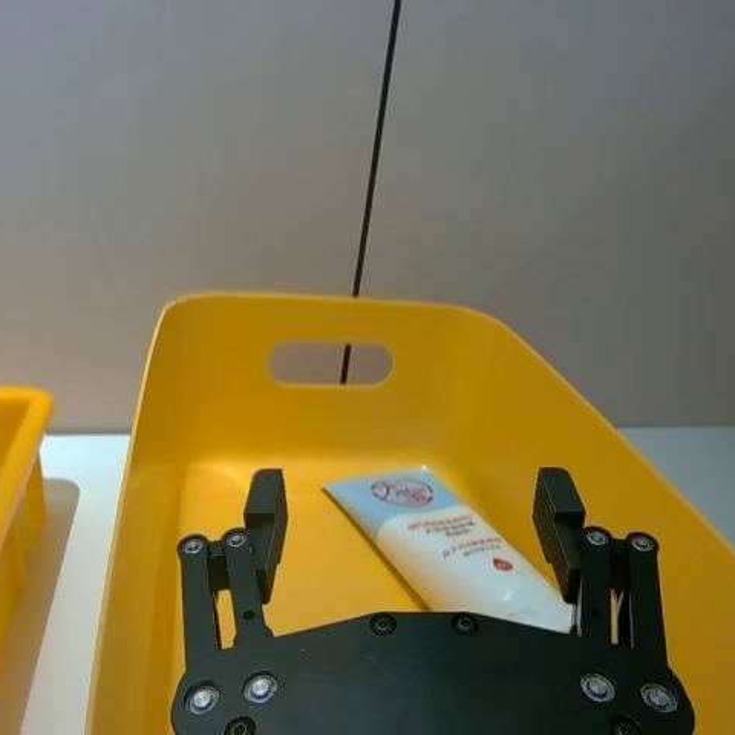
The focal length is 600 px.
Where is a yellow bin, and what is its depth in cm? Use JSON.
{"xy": [190, 398], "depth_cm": 35.6}
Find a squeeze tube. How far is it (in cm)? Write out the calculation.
Pixel: (452, 548)
Endpoints: (415, 592), (484, 519)
Size in the image = sqrt((484 - 415)^2 + (592 - 519)^2) = 100 px
Actual size ≈ 5.5 cm
Distance from the camera = focal length * actual size / size in the image = 600 * 5.5 / 100 = 33.0 cm
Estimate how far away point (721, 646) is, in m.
0.21
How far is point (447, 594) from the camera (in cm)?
28.8
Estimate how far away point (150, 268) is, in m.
0.36
